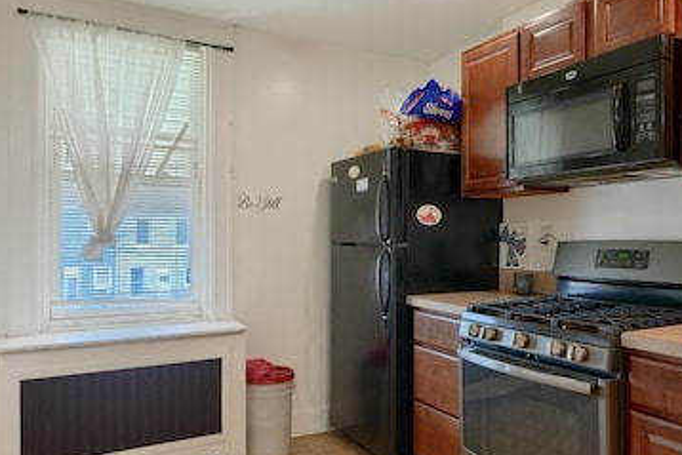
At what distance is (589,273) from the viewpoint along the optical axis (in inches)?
94.0

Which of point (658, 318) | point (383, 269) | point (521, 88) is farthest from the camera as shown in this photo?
point (383, 269)

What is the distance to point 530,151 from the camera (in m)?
2.33

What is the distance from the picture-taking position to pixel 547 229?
278 cm

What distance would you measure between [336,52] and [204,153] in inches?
43.5

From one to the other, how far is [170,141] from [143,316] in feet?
3.30

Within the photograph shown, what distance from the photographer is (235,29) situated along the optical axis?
3358 mm

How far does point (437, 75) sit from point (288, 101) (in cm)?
110

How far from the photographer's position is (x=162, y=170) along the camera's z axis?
10.5 ft

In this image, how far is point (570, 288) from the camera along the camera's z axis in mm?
2487

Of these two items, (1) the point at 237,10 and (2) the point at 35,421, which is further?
(1) the point at 237,10

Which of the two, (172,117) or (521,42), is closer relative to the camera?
(521,42)

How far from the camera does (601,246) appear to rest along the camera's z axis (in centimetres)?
237

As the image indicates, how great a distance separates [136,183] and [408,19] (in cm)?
178

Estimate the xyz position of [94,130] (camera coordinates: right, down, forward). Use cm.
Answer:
(-128, -51, 300)

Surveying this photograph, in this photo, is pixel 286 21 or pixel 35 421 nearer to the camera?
pixel 35 421

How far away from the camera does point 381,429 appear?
113 inches

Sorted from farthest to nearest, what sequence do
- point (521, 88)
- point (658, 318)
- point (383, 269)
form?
point (383, 269), point (521, 88), point (658, 318)

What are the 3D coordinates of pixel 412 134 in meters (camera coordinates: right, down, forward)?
(0.39, -0.50, 2.91)

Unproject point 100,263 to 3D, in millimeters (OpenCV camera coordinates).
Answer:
(-1290, 200, 3074)

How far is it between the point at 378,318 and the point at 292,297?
781 millimetres

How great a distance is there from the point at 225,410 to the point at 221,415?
35mm

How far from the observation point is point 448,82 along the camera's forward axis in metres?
3.70
